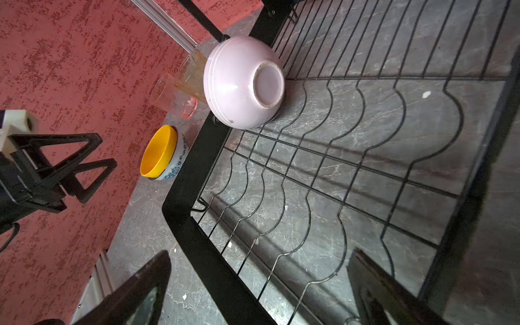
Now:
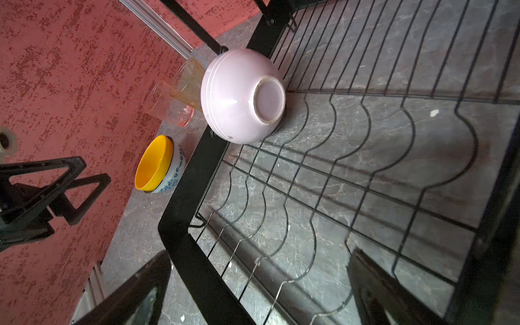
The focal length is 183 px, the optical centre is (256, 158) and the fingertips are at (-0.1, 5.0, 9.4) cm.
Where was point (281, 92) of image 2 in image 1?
[280, 77]
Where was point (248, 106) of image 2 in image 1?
[248, 90]
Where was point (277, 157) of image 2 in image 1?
[275, 141]
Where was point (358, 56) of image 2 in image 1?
[354, 44]
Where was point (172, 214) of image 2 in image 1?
[176, 197]
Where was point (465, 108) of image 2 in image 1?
[455, 88]
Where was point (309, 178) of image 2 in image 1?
[307, 161]
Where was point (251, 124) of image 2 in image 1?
[251, 108]
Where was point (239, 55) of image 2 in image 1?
[240, 42]
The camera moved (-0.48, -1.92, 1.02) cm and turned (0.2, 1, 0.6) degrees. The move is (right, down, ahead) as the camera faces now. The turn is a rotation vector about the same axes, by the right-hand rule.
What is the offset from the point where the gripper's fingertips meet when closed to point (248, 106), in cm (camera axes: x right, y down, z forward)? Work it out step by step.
Same point in image 1: (248, 90)
Lens distortion: small, but non-square pixels can throw off triangulation
Estimated depth ≈ 19.4 cm
Right of the camera ≈ -0.9 cm
Down from the camera ≈ -5.1 cm
From the fingertips = (right, down, depth) - fingertips = (-0.9, -5.1, 19.4) - (-0.1, 5.0, 9.4) = (-0.8, -10.1, 10.0) cm
Is that point where the fingertips would close? no
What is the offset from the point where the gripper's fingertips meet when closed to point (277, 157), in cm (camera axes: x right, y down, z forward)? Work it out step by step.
Same point in image 1: (275, 141)
Lens distortion: small, but non-square pixels can throw off triangulation
Estimated depth ≈ 24.3 cm
Right of the camera = (x - centre x) * depth / focal length = (277 - 256) * 24.3 / 183 = 2.8 cm
Down from the camera = (y - centre y) * depth / focal length = (157 - 158) * 24.3 / 183 = -0.1 cm
From the fingertips = (right, down, depth) - fingertips = (2.8, -0.1, 24.3) - (-0.1, 5.0, 9.4) = (2.9, -5.1, 14.9) cm
Is that point where the fingertips would close? no
